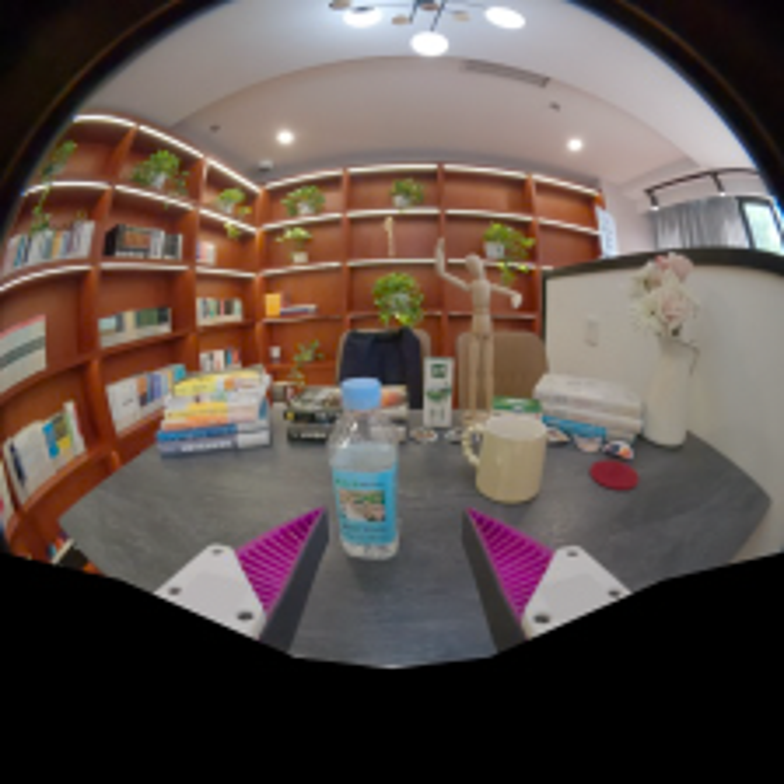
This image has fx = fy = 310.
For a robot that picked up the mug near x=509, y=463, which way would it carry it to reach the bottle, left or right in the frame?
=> left
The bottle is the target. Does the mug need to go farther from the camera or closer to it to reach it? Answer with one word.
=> closer
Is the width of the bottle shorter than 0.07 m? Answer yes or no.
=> yes
